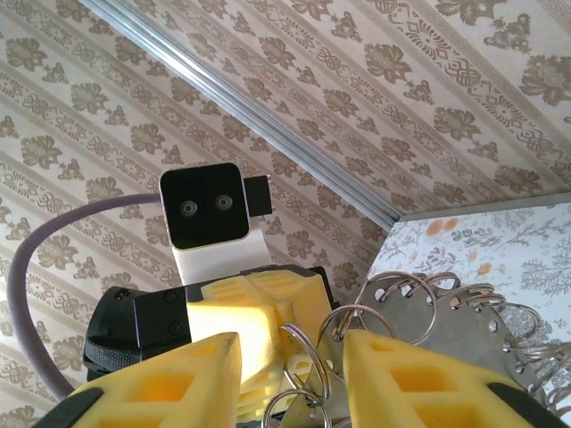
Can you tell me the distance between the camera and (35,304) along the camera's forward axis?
64.5 cm

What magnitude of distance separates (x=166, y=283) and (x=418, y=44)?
2.027ft

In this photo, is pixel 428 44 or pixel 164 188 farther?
pixel 428 44

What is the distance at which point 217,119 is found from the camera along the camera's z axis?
0.779 meters

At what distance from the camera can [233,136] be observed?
0.787 m

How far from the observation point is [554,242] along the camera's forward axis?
1.432 feet

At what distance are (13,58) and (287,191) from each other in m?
0.603

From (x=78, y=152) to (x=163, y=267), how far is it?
0.286 meters

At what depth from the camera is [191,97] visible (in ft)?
2.512

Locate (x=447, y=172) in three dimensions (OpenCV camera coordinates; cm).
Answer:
(28.2, -7.3, 61.4)

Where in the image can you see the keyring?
[404,298]

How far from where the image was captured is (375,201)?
849 mm

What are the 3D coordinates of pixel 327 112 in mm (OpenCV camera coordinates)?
(75, -190, 655)

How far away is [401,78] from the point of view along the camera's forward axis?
48.3 cm

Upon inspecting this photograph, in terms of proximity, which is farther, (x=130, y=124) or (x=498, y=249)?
(x=130, y=124)

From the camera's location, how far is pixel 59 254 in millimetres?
664

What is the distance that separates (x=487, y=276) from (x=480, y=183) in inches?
6.89

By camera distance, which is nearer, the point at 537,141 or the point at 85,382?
the point at 537,141
